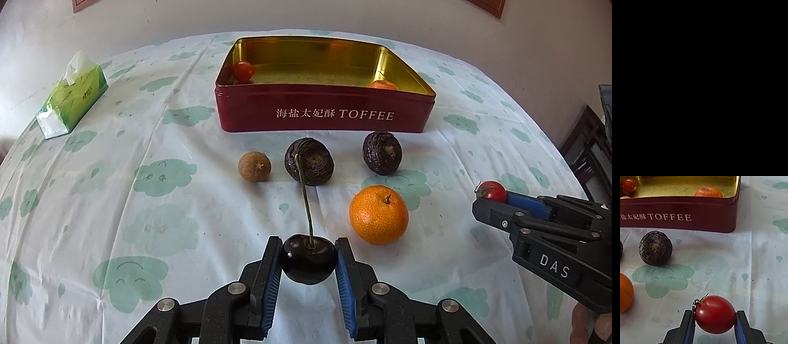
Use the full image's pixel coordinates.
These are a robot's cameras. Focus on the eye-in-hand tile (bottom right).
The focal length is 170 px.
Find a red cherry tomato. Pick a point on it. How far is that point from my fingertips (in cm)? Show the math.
Where the fingertips would meet: at (716, 318), depth: about 12.9 cm
Red cherry tomato: at (715, 314), depth: about 10.7 cm
Ahead = object depth - fingertip depth = 10.7 - 12.9 = -2.2 cm
Right of the fingertips: about -0.1 cm
Down from the fingertips: about -0.9 cm
Straight-line distance = sqrt(ahead^2 + right^2 + down^2) = sqrt((-2.2)^2 + (-0.1)^2 + (-0.9)^2) = 2.4 cm
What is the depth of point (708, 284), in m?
0.171
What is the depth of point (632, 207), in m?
0.197
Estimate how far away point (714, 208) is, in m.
0.187
